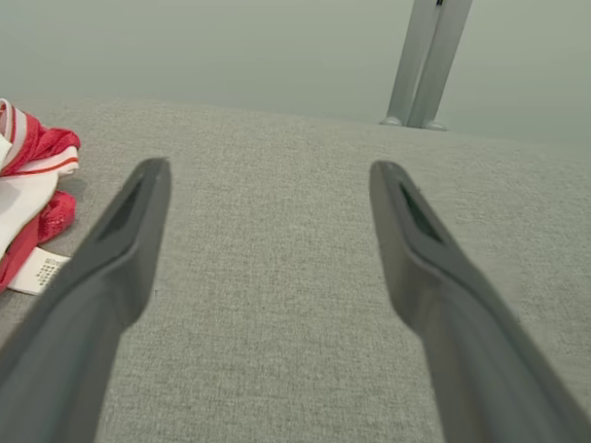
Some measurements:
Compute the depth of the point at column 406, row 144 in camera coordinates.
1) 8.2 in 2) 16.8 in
2) 16.8 in

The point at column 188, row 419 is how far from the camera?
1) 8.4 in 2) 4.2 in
1) 8.4 in

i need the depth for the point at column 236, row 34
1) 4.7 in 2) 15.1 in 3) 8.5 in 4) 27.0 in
4) 27.0 in

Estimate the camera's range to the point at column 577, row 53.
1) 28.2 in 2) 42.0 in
1) 28.2 in

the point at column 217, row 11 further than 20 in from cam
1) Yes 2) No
1) Yes

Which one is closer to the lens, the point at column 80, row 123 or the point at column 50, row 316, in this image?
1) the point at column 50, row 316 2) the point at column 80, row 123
1) the point at column 50, row 316

